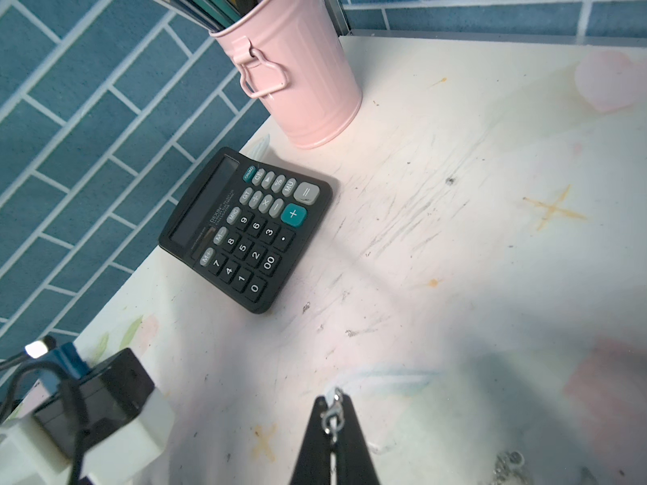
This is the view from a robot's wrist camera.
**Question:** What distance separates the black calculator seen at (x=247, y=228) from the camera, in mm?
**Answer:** That's 242 mm.

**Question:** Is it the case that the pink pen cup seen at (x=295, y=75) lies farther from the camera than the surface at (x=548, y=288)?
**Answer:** Yes.

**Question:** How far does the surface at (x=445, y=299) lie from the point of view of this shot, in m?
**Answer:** About 0.160 m from the camera.

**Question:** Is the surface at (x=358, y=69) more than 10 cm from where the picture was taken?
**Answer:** Yes.

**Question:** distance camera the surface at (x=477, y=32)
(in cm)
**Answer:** 27.3 cm, roughly.

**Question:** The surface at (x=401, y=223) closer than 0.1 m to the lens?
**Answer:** No.

